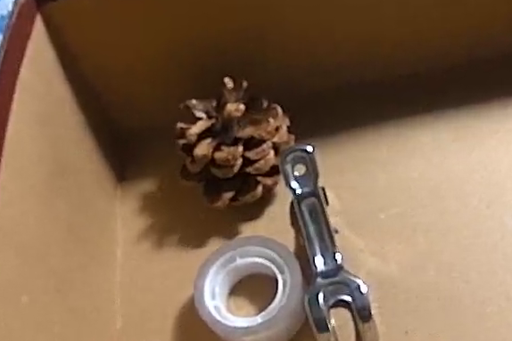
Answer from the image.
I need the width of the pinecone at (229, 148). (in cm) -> 5
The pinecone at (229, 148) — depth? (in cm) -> 26
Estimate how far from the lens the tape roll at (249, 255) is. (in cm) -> 26
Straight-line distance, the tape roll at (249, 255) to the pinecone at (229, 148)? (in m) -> 0.04
